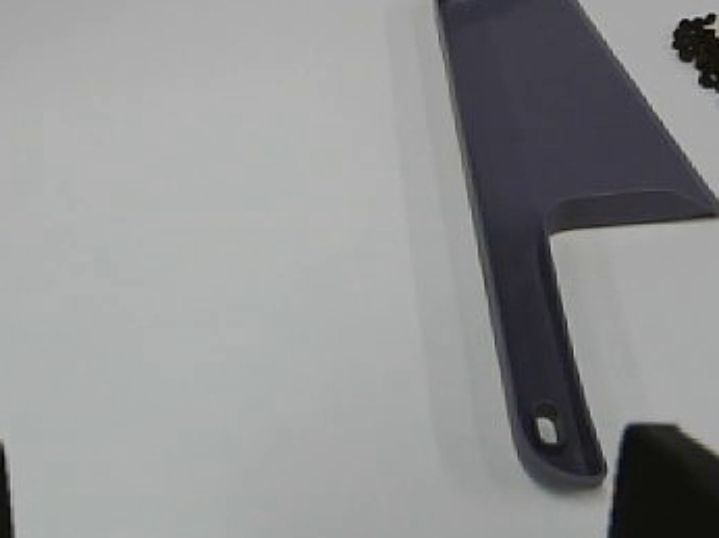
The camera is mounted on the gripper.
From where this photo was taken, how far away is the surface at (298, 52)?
Maybe 0.558 meters.
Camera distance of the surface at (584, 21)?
It's roughly 0.557 meters from the lens.
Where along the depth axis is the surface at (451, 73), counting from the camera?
It's about 0.534 meters away.
